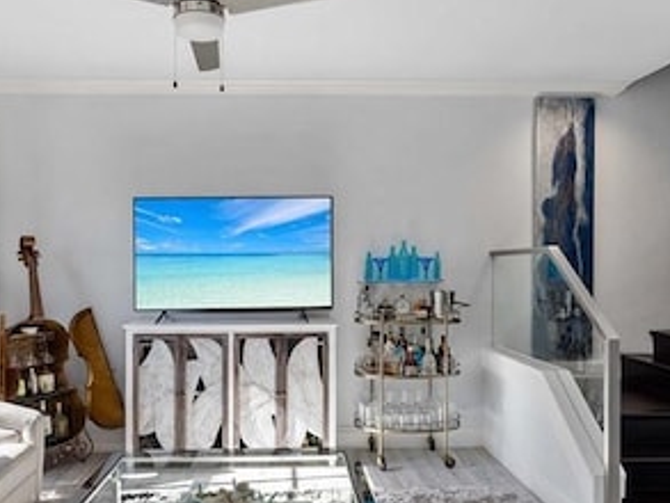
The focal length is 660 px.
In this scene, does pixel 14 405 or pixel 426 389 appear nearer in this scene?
pixel 14 405

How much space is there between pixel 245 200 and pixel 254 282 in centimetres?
55

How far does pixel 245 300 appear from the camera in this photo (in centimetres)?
433

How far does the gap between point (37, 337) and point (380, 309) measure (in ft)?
7.07

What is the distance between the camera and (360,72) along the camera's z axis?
434 centimetres

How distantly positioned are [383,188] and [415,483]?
1936 mm

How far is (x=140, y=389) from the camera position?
4.01 m

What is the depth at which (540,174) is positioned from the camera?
15.8 ft

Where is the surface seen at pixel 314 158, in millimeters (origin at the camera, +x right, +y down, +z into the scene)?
(-167, -632, 4608)

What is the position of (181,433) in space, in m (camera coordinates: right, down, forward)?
(-0.96, 1.13, 4.01)

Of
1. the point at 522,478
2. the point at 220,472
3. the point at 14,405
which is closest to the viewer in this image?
the point at 220,472

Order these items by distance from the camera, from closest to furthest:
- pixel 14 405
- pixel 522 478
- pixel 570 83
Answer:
pixel 14 405
pixel 522 478
pixel 570 83

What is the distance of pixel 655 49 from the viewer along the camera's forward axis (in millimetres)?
4104

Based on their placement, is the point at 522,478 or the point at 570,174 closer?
the point at 522,478

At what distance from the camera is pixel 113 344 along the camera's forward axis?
14.3 feet

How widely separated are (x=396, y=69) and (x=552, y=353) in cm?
194

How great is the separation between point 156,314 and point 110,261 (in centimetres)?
48

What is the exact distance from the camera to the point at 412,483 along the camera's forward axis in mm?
3864

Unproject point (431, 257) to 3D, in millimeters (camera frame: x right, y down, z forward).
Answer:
(620, 44, 4662)

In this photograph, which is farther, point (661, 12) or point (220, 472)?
point (661, 12)

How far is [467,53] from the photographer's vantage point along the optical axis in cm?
404

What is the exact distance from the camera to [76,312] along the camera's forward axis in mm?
4305

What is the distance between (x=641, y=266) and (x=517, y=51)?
1.91m
